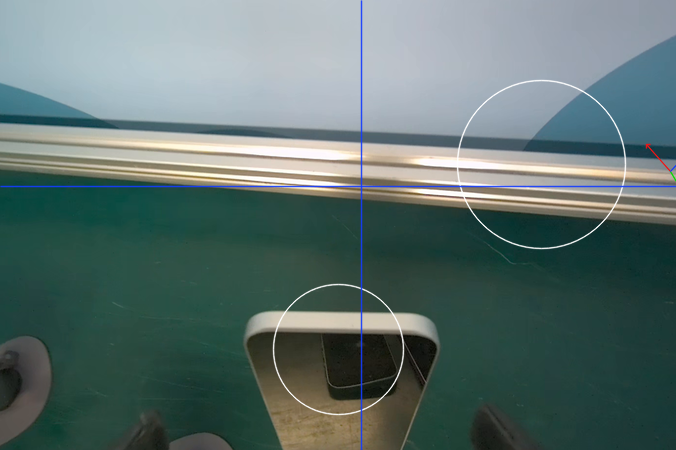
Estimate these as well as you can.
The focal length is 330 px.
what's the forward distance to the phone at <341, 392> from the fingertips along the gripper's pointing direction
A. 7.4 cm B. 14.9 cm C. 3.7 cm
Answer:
C
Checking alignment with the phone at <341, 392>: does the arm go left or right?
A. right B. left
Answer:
A
